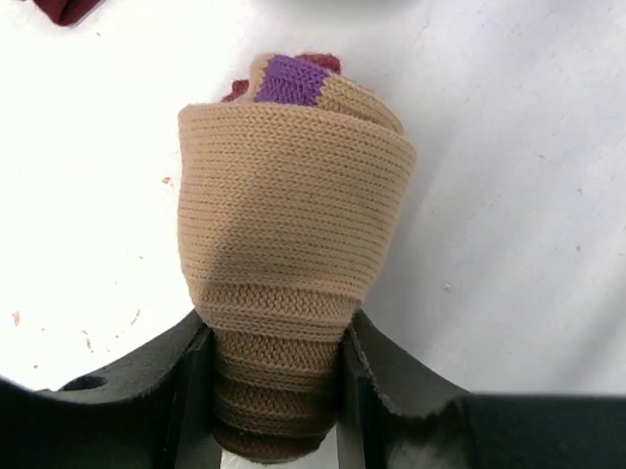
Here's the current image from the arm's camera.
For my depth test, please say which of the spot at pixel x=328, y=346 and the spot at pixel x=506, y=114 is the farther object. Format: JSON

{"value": "spot at pixel x=506, y=114"}

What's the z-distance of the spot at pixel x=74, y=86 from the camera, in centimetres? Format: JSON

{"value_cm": 16.1}

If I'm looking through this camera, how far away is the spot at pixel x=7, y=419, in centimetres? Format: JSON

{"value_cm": 3.9}

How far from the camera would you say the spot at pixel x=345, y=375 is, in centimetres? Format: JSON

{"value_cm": 10.2}

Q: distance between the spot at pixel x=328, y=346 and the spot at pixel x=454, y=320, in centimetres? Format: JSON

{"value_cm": 6.6}

